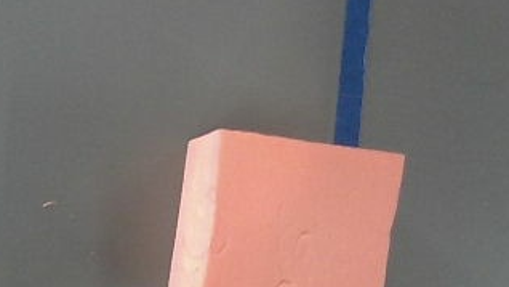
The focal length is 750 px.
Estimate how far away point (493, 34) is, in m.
0.287
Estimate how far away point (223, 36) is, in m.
0.277
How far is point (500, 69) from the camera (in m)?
0.289
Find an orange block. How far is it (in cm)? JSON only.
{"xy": [285, 220], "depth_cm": 22.4}
